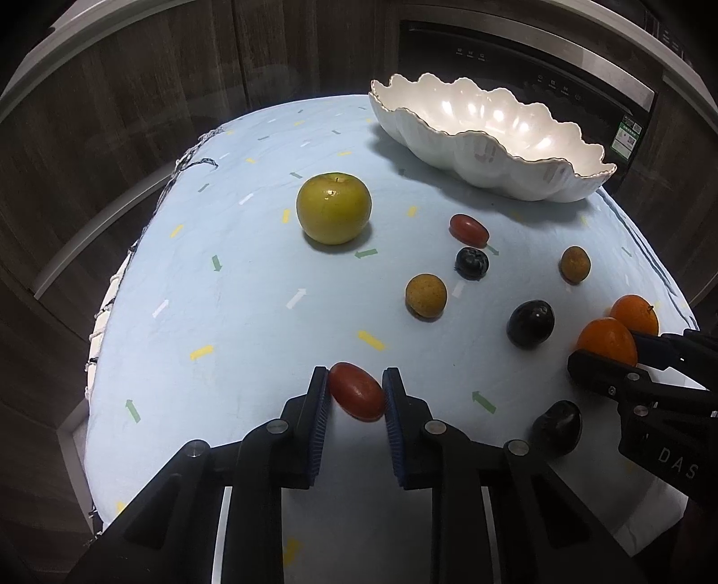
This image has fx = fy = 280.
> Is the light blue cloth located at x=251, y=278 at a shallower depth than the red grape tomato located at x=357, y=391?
nope
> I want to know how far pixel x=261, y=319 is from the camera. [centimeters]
14.7
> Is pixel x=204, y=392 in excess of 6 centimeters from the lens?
yep
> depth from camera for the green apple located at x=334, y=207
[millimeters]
149
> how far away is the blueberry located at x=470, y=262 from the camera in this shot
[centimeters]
15.6
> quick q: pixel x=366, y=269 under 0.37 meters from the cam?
yep
